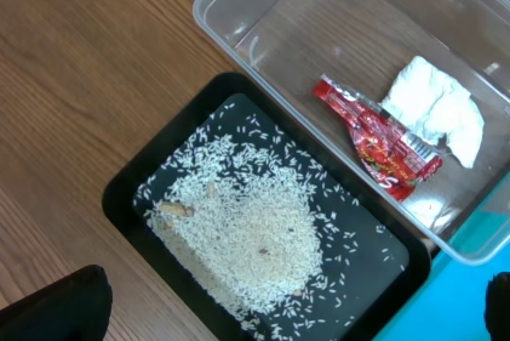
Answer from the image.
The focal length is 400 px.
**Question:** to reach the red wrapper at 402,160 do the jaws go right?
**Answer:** Yes

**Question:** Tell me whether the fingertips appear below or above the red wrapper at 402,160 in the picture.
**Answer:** Below

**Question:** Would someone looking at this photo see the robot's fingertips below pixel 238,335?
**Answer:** No

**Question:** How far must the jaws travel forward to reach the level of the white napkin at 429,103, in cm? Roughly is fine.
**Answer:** 28 cm

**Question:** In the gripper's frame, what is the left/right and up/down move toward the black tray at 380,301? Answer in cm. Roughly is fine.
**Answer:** 8 cm right; 23 cm down

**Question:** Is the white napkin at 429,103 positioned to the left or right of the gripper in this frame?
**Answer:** Right

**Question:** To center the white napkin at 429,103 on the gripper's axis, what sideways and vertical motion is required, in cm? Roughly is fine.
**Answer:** 12 cm right; 5 cm down

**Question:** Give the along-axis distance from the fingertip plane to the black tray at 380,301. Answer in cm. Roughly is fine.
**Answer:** 20 cm

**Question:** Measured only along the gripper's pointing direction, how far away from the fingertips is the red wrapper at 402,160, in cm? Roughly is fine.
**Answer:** 25 cm

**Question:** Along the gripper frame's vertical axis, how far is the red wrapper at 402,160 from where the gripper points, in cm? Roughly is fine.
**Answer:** 10 cm down

